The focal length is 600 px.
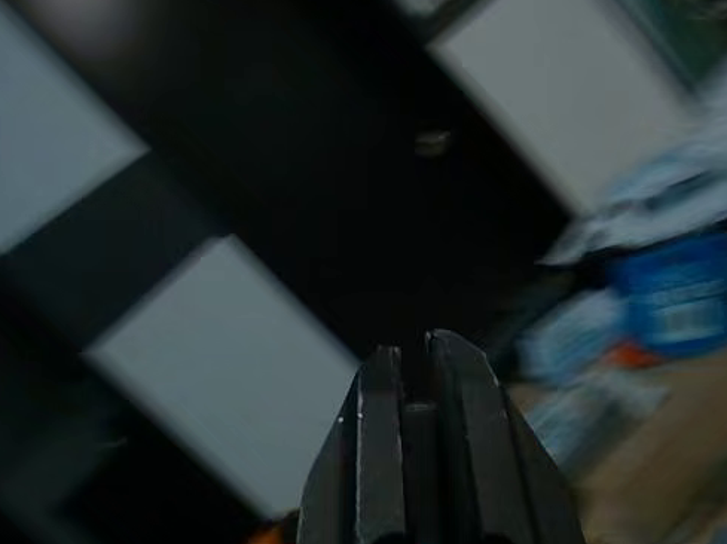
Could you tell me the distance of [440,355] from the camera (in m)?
0.094

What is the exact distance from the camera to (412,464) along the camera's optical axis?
8.3 centimetres

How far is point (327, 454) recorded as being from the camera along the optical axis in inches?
3.20

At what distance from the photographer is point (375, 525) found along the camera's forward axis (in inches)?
2.59

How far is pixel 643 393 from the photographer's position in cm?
49.8

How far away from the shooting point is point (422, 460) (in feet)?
0.274

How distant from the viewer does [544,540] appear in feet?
0.221

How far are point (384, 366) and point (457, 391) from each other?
0.013 metres

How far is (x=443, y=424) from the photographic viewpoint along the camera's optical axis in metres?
0.085

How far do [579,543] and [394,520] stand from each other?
0.022 m

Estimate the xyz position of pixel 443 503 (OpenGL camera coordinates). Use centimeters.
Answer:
(1.1, -3.1, -7.9)

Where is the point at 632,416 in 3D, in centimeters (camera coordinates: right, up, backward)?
(21.8, -11.8, -48.5)

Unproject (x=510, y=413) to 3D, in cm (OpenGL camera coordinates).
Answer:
(2.1, -2.0, -8.4)

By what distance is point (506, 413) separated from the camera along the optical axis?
0.271ft
